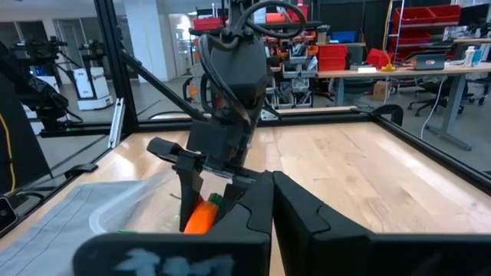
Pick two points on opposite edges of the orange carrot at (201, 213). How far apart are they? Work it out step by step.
Physical size ≈ 2.7 cm
Edge pixels: (194, 210), (214, 219)
Apparent size = √((214 - 194)² + (219 - 210)²) = 22 px
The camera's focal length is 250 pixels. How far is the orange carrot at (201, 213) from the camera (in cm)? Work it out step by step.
Depth = focal length · physical size / apparent size = 250 · 2.7 / 22 = 30.7 cm
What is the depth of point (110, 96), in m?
3.60
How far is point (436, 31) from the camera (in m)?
3.21
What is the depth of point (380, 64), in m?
2.06
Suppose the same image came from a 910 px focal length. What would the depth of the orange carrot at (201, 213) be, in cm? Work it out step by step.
Depth = focal length · physical size / apparent size = 910 · 2.7 / 22 = 111.7 cm
